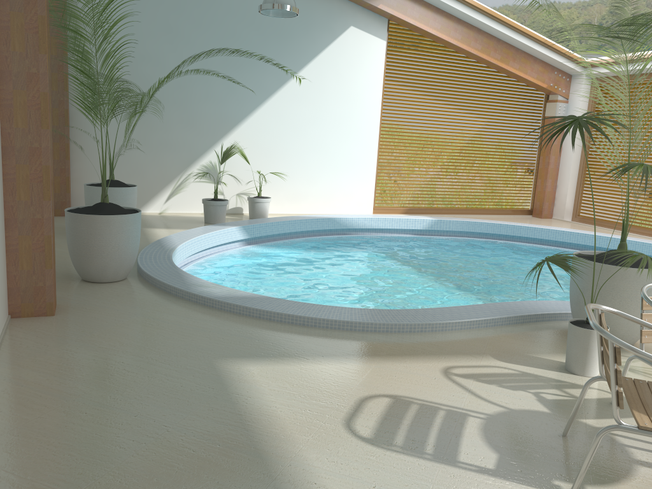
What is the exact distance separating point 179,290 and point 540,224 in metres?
8.62

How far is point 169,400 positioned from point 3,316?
1634mm

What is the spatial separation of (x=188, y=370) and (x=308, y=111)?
7.50 metres

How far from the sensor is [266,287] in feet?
20.8

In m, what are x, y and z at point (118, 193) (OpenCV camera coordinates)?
(-2.65, -0.65, 7.21)

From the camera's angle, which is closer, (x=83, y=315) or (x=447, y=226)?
(x=83, y=315)

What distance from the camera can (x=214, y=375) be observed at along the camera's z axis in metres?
3.35

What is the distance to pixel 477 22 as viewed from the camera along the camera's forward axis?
10.6 meters

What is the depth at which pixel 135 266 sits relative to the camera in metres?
5.85

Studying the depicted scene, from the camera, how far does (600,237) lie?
32.1ft

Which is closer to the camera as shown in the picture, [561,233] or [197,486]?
[197,486]

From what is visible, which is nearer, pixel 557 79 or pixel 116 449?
pixel 116 449

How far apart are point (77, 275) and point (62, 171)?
12.6 ft

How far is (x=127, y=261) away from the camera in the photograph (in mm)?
5176

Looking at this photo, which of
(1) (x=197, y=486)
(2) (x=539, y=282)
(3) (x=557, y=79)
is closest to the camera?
(1) (x=197, y=486)

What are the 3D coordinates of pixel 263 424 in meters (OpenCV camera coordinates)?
(-0.31, 0.90, 2.82)

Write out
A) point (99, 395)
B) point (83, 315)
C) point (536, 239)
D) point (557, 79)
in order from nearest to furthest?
point (99, 395) < point (83, 315) < point (536, 239) < point (557, 79)

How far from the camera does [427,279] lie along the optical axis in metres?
7.21

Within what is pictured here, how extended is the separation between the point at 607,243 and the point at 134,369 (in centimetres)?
877

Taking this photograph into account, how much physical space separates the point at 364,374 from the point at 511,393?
0.88 metres

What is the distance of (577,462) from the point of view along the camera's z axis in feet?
8.72

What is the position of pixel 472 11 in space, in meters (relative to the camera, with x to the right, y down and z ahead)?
(2.67, -4.26, 10.33)

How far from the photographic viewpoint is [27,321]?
404cm
